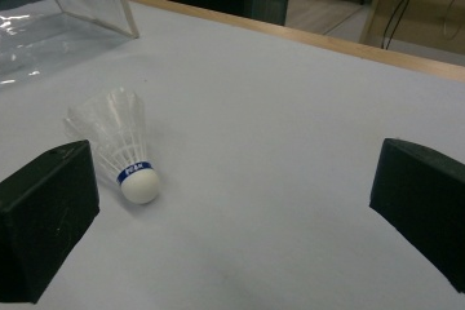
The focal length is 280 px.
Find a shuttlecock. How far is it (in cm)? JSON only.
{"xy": [122, 146], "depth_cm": 19.3}
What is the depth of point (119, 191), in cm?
20.7
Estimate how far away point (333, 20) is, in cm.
255.7
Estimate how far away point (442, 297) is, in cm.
14.8
